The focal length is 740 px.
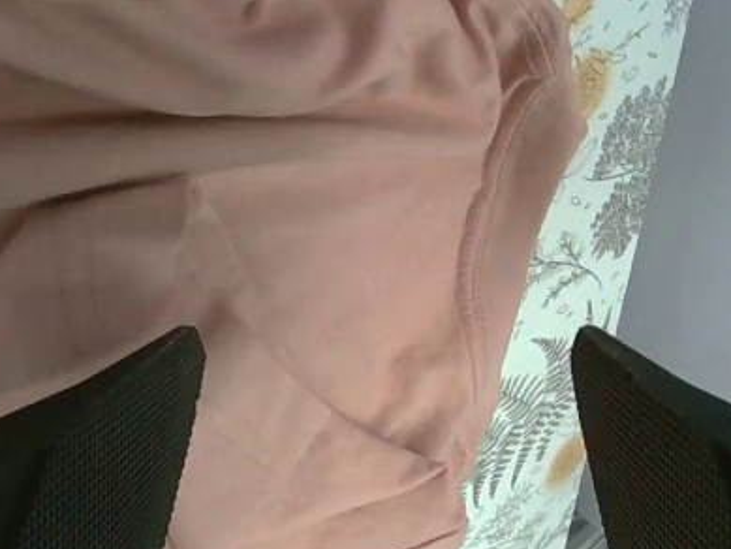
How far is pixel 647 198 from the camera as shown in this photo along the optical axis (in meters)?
0.36

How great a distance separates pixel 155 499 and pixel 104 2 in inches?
3.41

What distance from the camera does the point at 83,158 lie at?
148 mm

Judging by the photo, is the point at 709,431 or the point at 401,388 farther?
the point at 401,388

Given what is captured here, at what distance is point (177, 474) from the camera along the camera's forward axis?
0.14 metres

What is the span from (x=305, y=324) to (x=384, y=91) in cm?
7.7

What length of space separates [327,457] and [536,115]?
0.14 metres

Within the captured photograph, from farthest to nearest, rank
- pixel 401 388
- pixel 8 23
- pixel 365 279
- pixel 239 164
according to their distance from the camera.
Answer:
pixel 401 388 → pixel 365 279 → pixel 239 164 → pixel 8 23

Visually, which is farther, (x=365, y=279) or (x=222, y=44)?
(x=365, y=279)

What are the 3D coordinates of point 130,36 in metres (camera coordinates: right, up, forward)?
(-0.045, 0.045, 0.140)

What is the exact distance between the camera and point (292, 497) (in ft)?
0.87

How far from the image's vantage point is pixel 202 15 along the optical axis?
14.5cm

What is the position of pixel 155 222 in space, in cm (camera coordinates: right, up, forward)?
(-4.6, 1.1, 16.3)

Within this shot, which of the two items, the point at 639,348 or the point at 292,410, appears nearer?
the point at 292,410

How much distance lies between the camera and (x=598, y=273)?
0.36 meters

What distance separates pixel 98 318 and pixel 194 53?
61 millimetres

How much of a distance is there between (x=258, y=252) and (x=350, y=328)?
5.4 cm

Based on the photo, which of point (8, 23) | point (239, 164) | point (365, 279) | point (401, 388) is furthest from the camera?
point (401, 388)

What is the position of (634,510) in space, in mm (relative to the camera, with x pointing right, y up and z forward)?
(41, -36, 111)

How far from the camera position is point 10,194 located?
0.14 m

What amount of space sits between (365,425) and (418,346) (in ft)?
0.12

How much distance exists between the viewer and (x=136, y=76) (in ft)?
0.48

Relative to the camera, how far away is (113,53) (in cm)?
14.0
